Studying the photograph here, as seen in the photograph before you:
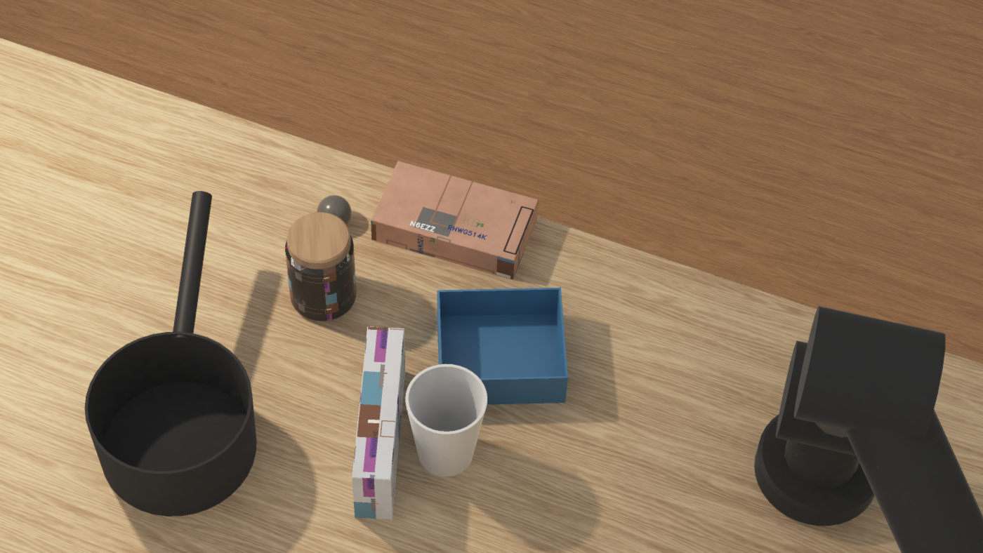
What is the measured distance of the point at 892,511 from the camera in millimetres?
1638

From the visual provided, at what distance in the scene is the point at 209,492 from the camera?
6.390 ft

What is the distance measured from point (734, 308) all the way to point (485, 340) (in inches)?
11.24

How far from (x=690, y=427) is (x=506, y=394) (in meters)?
0.202

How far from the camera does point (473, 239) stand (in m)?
2.135

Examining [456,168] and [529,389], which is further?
[456,168]

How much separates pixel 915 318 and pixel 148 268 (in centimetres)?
133.2

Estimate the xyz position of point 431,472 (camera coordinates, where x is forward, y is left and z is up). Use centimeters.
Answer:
(200.5, 6.3, -20.7)

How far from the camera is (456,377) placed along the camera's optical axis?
1965 millimetres

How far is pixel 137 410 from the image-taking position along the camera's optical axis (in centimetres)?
203.5

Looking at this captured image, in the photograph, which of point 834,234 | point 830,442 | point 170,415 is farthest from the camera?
point 834,234

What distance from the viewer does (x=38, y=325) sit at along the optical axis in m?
2.100

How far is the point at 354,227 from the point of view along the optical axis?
2.189 metres

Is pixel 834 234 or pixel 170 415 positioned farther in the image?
pixel 834 234

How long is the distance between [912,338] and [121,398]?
2.835 ft

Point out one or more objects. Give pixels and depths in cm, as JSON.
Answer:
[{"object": "bin", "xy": [506, 341], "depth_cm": 210.0}, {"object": "jar", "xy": [321, 267], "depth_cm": 202.6}]

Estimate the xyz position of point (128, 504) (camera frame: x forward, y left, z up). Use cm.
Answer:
(197.5, 37.8, -23.7)

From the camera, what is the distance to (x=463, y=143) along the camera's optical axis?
10.302ft
